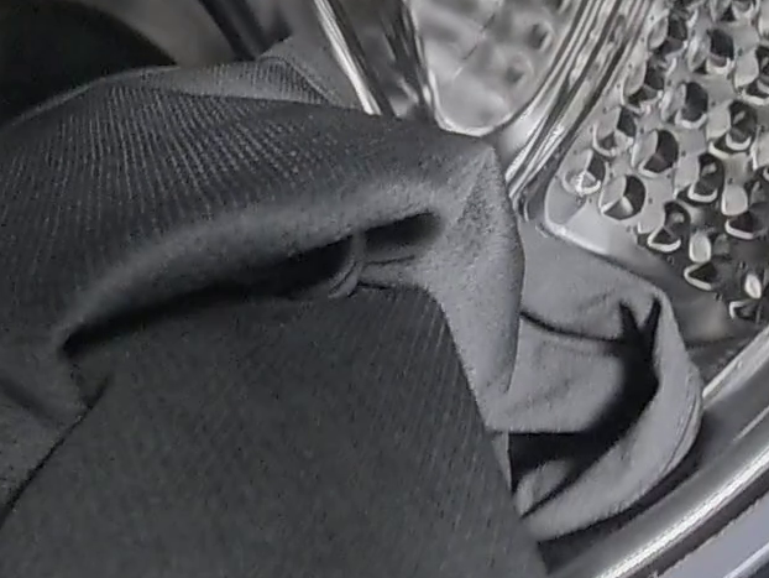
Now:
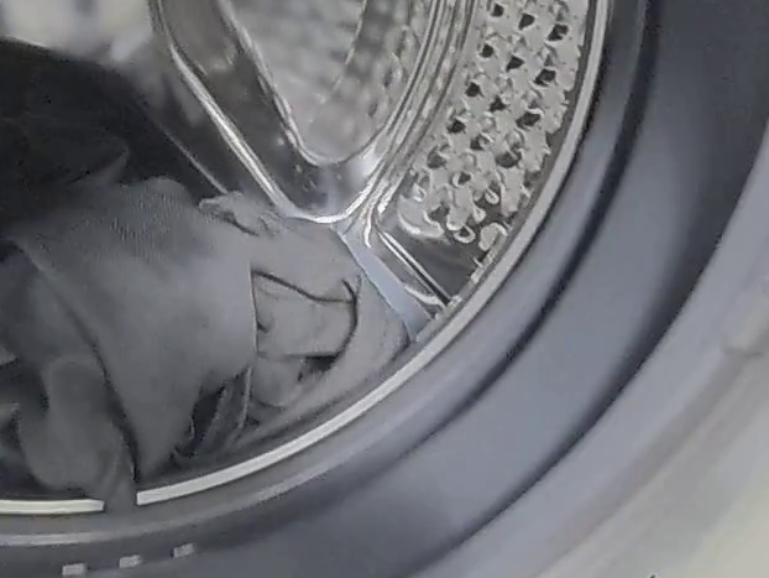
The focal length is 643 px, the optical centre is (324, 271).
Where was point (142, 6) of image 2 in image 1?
out of view
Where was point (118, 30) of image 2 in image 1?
out of view
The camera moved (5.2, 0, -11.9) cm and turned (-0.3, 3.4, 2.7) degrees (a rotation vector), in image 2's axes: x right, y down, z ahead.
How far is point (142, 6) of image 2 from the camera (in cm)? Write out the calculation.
Same point in image 1: out of view, so can't triangulate
Depth by eye ≈ 32.0 cm
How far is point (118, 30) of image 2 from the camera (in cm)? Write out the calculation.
Same point in image 1: out of view, so can't triangulate
Depth by eye ≈ 32.0 cm
